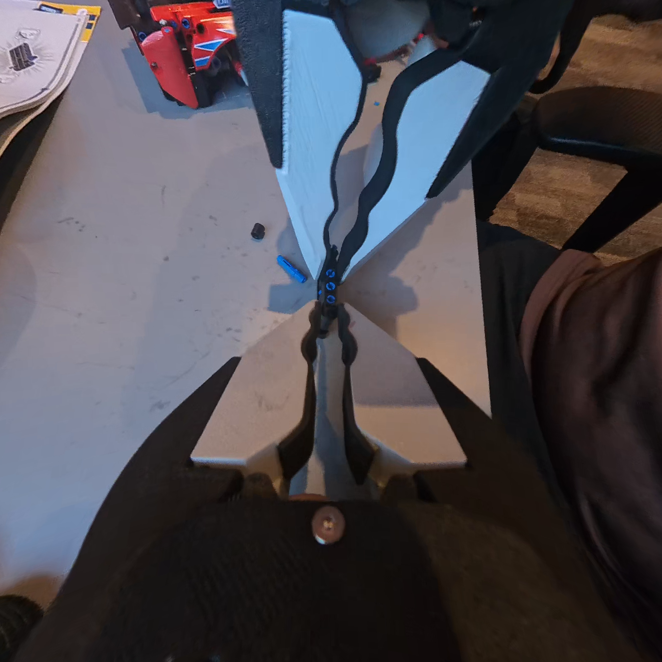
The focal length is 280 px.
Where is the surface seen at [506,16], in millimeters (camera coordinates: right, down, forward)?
(49, -87, 77)

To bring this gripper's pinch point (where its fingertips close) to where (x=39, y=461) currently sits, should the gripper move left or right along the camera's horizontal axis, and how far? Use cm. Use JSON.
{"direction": "left", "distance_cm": 14.3}

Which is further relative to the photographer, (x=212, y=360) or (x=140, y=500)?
(x=212, y=360)

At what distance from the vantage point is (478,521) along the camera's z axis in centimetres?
5.3

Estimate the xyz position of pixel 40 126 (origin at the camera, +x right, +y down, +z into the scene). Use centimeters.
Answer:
(-21.9, -15.4, 20.9)

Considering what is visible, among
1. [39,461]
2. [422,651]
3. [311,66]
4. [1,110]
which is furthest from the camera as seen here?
[1,110]

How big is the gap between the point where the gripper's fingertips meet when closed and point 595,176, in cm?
178.8

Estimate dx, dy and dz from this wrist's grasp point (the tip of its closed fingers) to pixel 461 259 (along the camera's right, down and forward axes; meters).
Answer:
(0.095, -0.037, 0.049)

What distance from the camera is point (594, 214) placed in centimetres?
37.7

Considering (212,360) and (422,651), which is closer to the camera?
(422,651)

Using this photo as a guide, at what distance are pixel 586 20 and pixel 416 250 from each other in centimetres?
103.8

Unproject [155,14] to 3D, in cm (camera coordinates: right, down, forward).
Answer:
(-12.1, -21.8, 19.2)

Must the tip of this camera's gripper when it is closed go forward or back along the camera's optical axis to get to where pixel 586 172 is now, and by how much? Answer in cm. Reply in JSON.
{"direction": "forward", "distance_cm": 112.1}

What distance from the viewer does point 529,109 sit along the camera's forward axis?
0.65 metres

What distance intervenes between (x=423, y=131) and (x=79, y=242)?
0.21 meters

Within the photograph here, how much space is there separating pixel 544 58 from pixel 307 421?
0.420 ft

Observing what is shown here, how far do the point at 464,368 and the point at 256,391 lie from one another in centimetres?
13.9

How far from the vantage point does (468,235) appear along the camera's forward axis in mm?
209

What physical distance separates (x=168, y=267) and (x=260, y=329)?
0.07m

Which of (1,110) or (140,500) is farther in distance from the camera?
(1,110)

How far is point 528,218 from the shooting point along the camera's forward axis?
114.2cm

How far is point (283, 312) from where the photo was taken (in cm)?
17.5

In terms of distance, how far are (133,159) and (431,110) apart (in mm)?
220

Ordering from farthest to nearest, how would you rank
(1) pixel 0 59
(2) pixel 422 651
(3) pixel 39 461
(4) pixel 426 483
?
(1) pixel 0 59 → (3) pixel 39 461 → (4) pixel 426 483 → (2) pixel 422 651

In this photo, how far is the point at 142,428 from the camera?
14.6 centimetres

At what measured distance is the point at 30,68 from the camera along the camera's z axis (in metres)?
0.23

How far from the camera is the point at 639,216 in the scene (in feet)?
1.12
